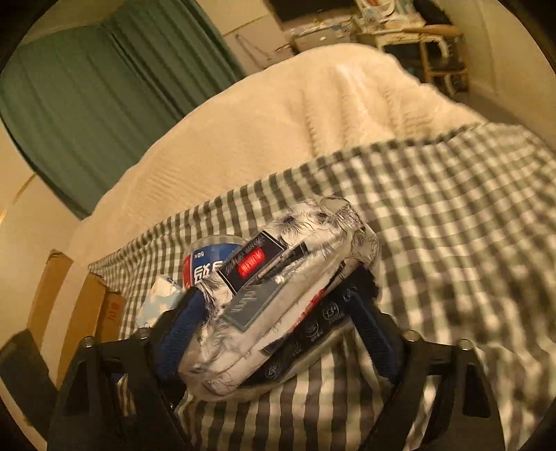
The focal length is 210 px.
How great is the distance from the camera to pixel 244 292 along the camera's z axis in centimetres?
9.1

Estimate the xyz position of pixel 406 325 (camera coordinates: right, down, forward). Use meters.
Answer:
(0.077, 0.056, 0.103)

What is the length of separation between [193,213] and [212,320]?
19.2 cm

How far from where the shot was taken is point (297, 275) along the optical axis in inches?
3.47

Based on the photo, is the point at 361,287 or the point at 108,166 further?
the point at 108,166

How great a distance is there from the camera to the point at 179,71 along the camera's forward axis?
146.9 centimetres

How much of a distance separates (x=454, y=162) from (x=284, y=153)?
18.6cm

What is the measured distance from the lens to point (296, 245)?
0.096 m

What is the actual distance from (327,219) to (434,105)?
0.753 feet

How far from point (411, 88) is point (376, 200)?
0.216m

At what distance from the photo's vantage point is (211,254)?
13.4 centimetres

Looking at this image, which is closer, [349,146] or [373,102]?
[349,146]

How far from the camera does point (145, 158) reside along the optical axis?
0.455 m

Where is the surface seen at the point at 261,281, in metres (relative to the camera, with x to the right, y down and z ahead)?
(-0.007, 0.021, 0.091)

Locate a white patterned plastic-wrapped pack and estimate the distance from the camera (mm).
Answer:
(278, 305), 86 mm

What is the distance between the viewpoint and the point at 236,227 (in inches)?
8.54

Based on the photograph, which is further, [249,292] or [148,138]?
[148,138]

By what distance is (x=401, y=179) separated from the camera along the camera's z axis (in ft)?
0.495
